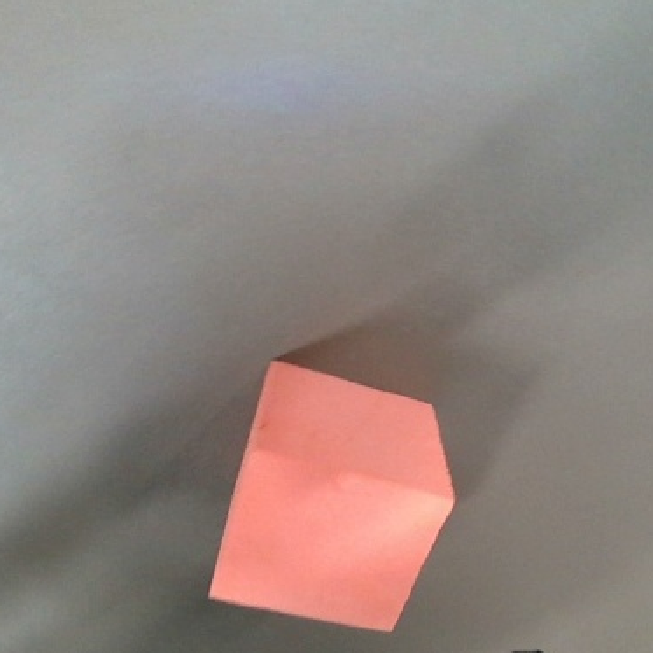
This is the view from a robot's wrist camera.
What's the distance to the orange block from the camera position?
About 0.18 m
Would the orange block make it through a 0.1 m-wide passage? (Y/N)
Y
